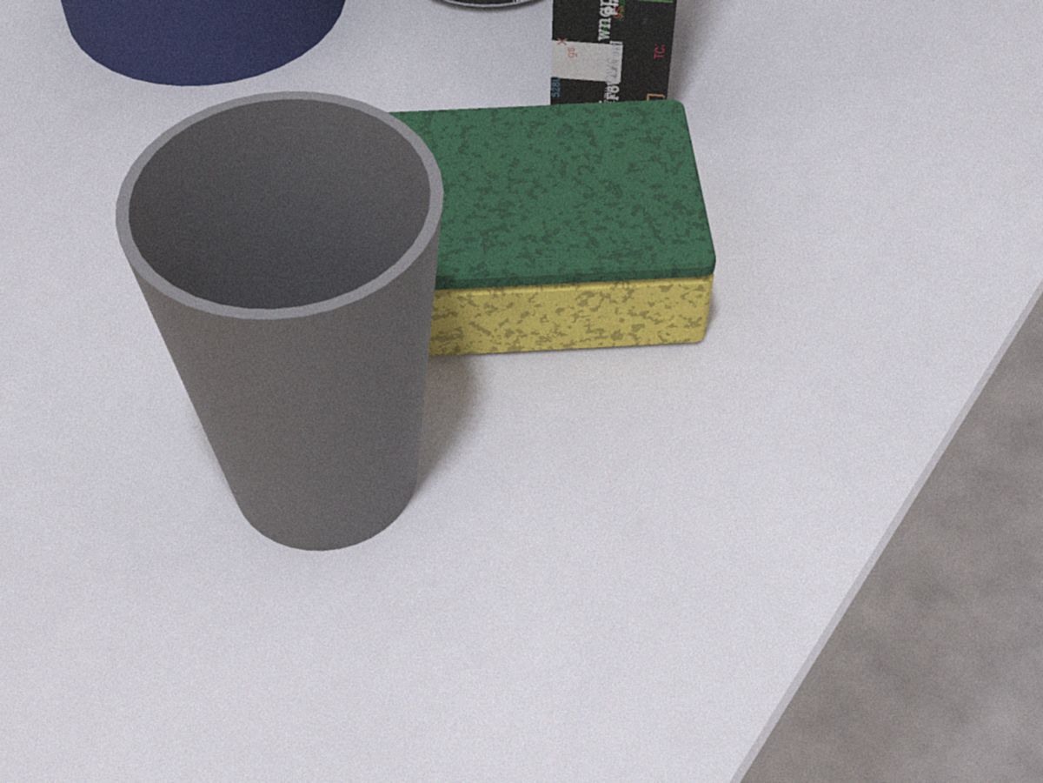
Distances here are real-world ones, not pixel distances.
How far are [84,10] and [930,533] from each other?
117.2 centimetres

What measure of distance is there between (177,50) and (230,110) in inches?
6.91

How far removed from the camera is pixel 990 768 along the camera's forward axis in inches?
53.74

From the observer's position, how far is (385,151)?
376mm

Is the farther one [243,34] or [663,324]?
[243,34]

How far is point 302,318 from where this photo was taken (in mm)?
331

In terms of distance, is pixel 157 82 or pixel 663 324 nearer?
pixel 663 324

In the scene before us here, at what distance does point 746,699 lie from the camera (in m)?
0.394

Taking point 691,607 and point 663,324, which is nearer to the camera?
point 691,607

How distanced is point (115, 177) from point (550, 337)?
6.59 inches

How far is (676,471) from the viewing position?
0.440 meters

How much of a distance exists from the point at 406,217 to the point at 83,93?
21.5 cm

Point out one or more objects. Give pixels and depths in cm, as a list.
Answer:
- sponge [567,227]: 45.1 cm

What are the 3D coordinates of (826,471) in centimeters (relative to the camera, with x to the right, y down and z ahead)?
(8.9, 2.3, 44.0)

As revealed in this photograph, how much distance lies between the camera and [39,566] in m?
0.419

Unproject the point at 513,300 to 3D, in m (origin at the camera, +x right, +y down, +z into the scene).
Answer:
(-0.002, -0.027, 0.448)

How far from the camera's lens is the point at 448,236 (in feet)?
1.472

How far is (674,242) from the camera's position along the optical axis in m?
0.448
